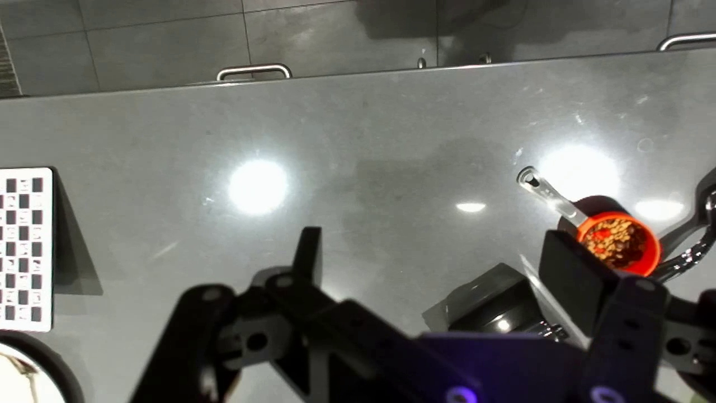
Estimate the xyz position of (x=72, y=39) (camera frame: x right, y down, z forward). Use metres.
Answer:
(-0.899, -0.512, 1.292)

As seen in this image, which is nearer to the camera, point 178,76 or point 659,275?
point 659,275

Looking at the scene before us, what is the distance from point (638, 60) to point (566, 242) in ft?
0.98

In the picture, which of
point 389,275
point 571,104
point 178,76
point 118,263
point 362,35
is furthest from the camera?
point 178,76

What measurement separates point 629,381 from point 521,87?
1.142 ft

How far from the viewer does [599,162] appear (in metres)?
0.38

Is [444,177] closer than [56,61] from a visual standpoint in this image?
Yes

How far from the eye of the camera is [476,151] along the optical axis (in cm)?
40.1

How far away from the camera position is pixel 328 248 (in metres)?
0.46

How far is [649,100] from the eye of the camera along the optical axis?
361mm

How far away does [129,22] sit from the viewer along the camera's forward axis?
4.068ft

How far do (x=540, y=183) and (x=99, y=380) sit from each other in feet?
2.07

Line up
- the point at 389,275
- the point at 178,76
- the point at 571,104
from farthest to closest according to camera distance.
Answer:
the point at 178,76 > the point at 389,275 > the point at 571,104

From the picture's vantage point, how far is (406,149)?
0.41 metres

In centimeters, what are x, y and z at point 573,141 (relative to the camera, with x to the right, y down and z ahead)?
(20.0, -5.6, 38.3)

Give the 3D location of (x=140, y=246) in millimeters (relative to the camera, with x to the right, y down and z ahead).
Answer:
(-268, 55, 503)

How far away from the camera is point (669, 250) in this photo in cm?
39.0

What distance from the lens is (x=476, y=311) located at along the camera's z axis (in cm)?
44.5

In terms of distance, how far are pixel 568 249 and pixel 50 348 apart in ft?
2.29

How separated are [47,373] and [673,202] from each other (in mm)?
770

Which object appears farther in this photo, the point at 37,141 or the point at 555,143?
the point at 37,141

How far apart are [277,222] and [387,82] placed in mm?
193

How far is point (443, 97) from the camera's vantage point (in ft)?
1.28
